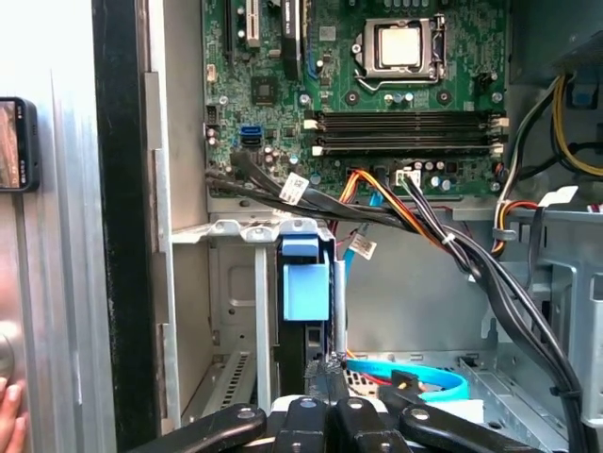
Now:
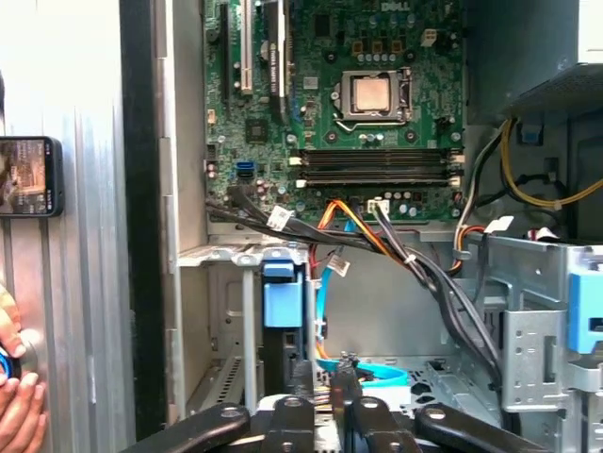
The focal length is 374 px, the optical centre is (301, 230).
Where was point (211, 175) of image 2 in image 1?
[211, 141]
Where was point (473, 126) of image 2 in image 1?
[515, 87]
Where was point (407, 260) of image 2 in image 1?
[446, 240]
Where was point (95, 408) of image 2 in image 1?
[81, 409]
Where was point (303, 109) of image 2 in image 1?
[320, 63]
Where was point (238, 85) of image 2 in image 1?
[243, 34]
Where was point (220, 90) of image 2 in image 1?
[222, 41]
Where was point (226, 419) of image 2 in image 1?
on the gripper
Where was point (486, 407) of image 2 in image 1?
[537, 412]
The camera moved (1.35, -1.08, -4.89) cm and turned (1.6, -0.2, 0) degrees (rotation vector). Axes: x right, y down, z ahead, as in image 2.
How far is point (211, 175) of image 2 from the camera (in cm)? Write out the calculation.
Same point in image 1: (211, 141)
Lens distortion: small
Corrected for the turn = (211, 141) rotated by (-1.6, 0.2, 0) degrees = (213, 152)
Disparity in y = 152 − 175 = -23 px
Pixels from centre = 152 − 230 = -78 px
Depth = (focal length × move down − pixels from centre × move ahead) ÷ disparity = (374 × (-1.08) − (-78) × (-4.89)) ÷ (-23) = (-403.92 − 381.42) ÷ (-23) = -785.34 ÷ (-23) = 34.1 cm
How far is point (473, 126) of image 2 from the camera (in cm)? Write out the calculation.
Same point in image 1: (515, 87)
Lens distortion: small
Corrected for the turn = (515, 87) rotated by (-1.6, 0.2, 0) degrees = (515, 99)
Disparity in x = 515 − 473 = 42 px
Pixels from centre = 515 − 301 = 214 px
Depth = (focal length × move right − pixels from centre × move ahead) ÷ disparity = (374 × 1.35 − 214 × (-4.89)) ÷ 42 = (504.9 − (-1046.46)) ÷ 42 = 1551.36 ÷ 42 = 36.9 cm
